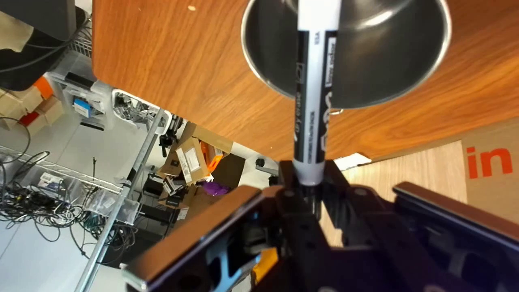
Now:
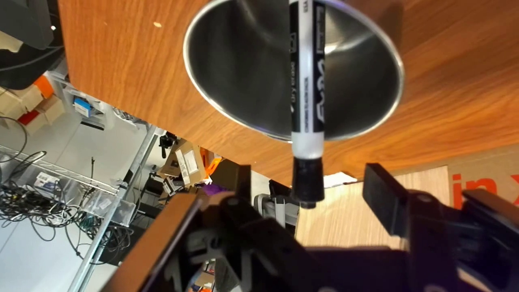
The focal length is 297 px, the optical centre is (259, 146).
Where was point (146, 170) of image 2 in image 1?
[144, 171]
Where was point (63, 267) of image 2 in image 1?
[67, 268]
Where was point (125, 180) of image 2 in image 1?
[128, 178]
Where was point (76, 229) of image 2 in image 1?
[80, 229]
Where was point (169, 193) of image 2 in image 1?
[169, 192]
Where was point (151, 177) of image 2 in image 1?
[149, 177]
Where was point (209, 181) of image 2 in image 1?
[210, 178]
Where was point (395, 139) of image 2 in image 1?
[413, 115]
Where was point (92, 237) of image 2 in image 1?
[97, 237]
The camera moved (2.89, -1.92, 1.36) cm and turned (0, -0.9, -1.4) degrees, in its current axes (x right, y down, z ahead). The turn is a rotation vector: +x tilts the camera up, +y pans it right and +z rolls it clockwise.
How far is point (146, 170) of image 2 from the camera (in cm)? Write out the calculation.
In image 1: (144, 171)
Lens distortion: small
With the camera's turn undone = (144, 171) rotated by (0, 0.9, 1.4) degrees = (149, 168)
Shift in x = 149 - 146 = 3 px, too small to triangulate
Estimated depth ~ 297.4 cm
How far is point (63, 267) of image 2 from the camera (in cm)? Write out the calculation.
In image 1: (67, 268)
Lens distortion: small
With the camera's turn undone = (67, 268) rotated by (0, 0.9, 1.4) degrees = (71, 262)
Shift in x = 71 - 63 = 8 px, too small to triangulate
Estimated depth ~ 130.3 cm
